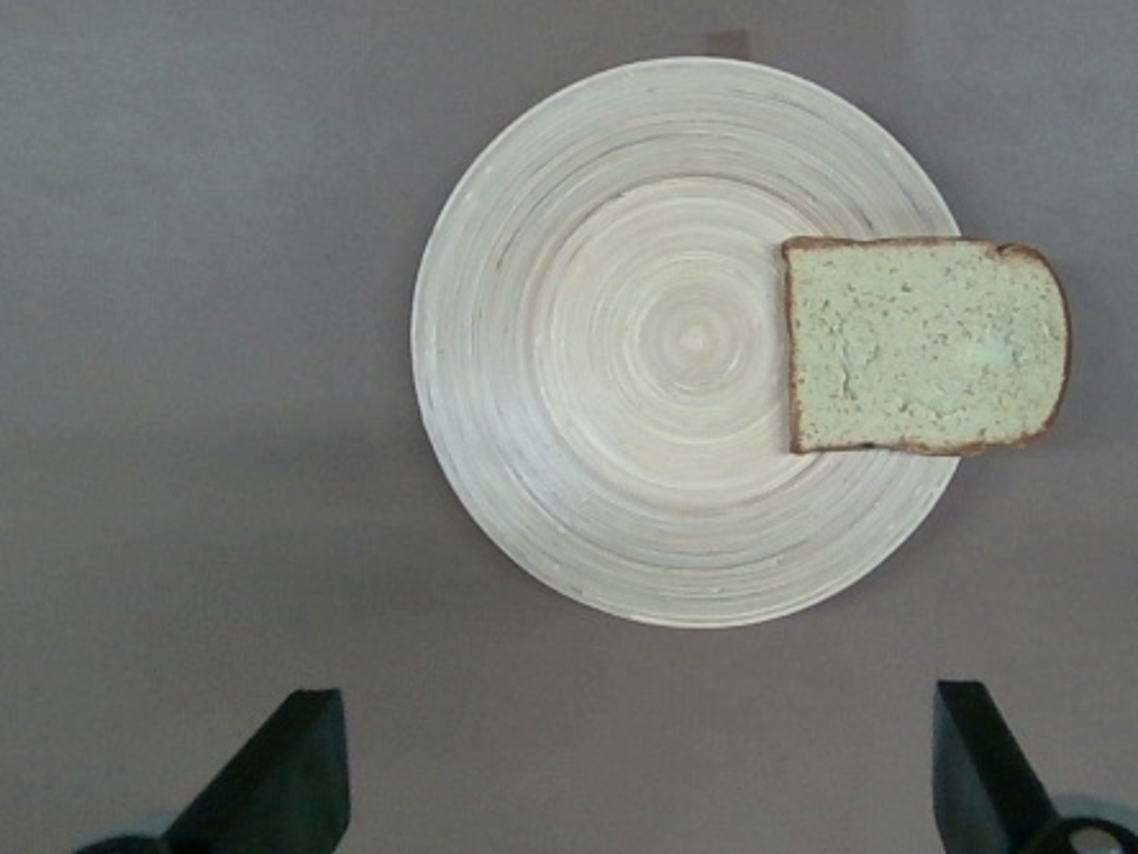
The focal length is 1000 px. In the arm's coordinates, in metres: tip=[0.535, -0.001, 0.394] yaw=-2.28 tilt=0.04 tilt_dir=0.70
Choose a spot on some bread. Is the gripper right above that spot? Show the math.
Bread: pixel (931, 342)
Going straight down, the gripper lands at: (720, 384)
Offset right in the picture ~ 0.108 m
Offset up in the picture ~ 0.026 m
Picture right, in the arm's axes = (cos(yaw), sin(yaw)) = (cos(-2.28), sin(-2.28)) = (-0.651, -0.759)
Picture up, in the arm's axes = (-sin(yaw), cos(yaw)) = (0.759, -0.651)
Move = offset right * picture right + offset up * picture up = 0.108 * (-0.651, -0.759) + 0.026 * (0.759, -0.651) = (-0.051, -0.099) m
Target = tip + move = (0.535, -0.001) + (-0.051, -0.099) = (0.484, -0.100) m
Length of the move = sqrt((-0.051)**2 + (-0.099)**2) = 0.111 m
Lined up (within 0.02 m)? 0.111 >= 0.02, so no
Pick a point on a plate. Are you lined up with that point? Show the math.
Plate: pixel (601, 337)
Going straight down, the gripper lands at: (720, 384)
Offset right in the picture ~ -0.065 m
Offset up in the picture ~ 0.027 m
Picture right, in the arm's axes = (cos(yaw), sin(yaw)) = (cos(-2.28), sin(-2.28)) = (-0.651, -0.759)
Picture up, in the arm's axes = (-sin(yaw), cos(yaw)) = (0.759, -0.651)
Move = offset right * picture right + offset up * picture up = -0.065 * (-0.651, -0.759) + 0.027 * (0.759, -0.651) = (0.063, 0.032) m
Target = tip + move = (0.535, -0.001) + (0.063, 0.032) = (0.598, 0.031) m
Length of the move = sqrt(0.063**2 + 0.032**2) = 0.071 m
Lined up (within 0.02 m)? 0.071 >= 0.02, so no
